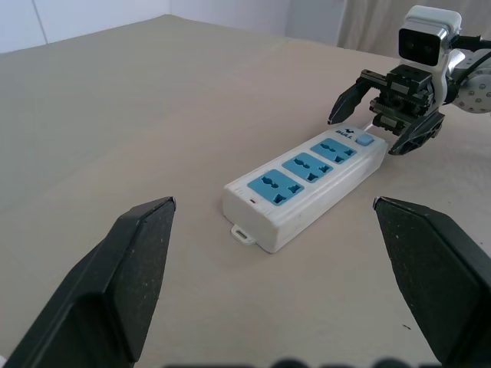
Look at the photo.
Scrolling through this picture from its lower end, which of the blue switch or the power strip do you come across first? the power strip
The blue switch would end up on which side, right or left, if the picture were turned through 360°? right
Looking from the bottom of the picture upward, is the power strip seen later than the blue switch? no
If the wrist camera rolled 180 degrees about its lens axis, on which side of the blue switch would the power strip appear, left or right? right
